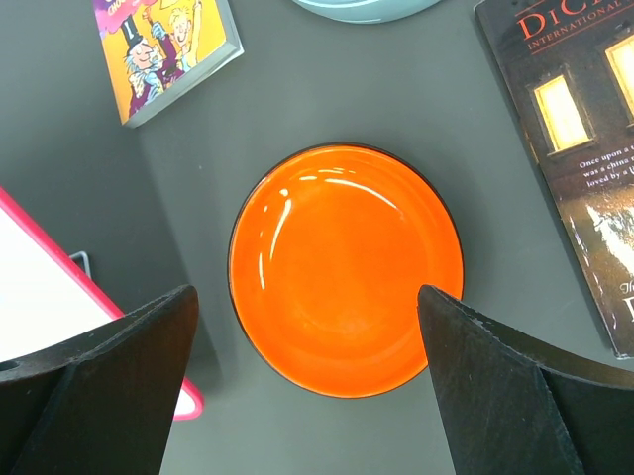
Q: How far ahead of the fingertips is the orange plate seen at <347, 267>, measured along the gripper's pointing direction?
A: 0.065m
Q: How far back from the lens is the dark book seen at <584, 148>?
A: 0.188m
Q: What's the left-right separation from the fingertips to the dark book seen at <584, 148>?
A: Right by 0.135m
Q: In which lateral direction, left or right, does the orange plate seen at <347, 267> sit relative to the gripper?
A: Right
